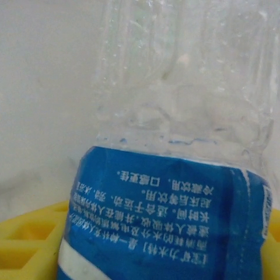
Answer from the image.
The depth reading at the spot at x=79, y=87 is 10.4cm.
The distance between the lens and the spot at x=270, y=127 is 13.9cm.
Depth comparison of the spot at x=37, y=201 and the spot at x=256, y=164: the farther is the spot at x=256, y=164.
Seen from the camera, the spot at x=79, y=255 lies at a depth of 5.5cm.
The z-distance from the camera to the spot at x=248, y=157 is 13.1cm.
